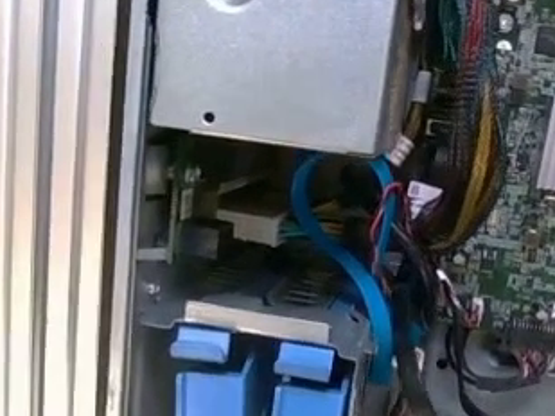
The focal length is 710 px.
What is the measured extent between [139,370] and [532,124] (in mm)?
201

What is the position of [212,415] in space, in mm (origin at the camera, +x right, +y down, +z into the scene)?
(-20, 64, 217)

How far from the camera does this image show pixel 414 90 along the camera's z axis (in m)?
0.32

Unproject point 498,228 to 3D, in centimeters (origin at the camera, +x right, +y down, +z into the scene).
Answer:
(10.2, 1.0, 32.3)

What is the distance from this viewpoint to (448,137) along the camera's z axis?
310 mm

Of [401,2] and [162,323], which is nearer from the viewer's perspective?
[401,2]

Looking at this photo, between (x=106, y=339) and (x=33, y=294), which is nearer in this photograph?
(x=106, y=339)

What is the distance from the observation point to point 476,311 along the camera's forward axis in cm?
32.7

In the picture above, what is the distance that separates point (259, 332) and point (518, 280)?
0.16 metres

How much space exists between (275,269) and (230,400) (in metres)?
0.06

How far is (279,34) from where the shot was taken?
19.0 centimetres

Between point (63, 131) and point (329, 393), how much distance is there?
0.788 feet

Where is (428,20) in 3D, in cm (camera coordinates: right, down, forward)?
(6.3, -7.8, 30.1)

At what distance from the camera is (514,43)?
31.2 centimetres

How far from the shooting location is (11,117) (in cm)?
39.4

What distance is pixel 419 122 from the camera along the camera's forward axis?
0.32 metres

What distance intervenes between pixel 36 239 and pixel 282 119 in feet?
0.82

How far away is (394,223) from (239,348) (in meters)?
0.07

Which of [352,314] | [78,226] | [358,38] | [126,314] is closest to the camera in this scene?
[358,38]

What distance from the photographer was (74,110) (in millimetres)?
386

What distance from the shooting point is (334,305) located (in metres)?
0.23

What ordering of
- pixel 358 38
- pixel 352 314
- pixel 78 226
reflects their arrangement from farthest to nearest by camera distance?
pixel 78 226, pixel 352 314, pixel 358 38

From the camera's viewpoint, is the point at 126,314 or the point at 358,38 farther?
the point at 126,314
